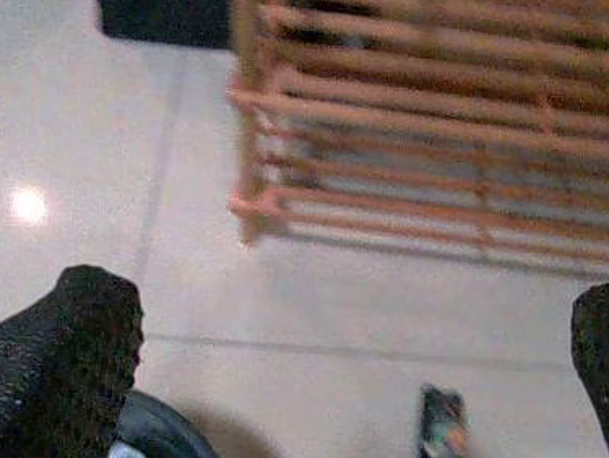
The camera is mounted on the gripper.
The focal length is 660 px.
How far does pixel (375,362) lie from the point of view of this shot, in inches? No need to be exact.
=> 28 in
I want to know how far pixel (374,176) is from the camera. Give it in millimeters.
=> 830 mm
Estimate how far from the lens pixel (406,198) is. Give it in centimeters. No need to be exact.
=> 83 cm
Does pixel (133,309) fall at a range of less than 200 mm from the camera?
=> yes
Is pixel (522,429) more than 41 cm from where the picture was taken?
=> yes
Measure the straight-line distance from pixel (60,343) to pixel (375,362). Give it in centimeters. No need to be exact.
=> 67 cm
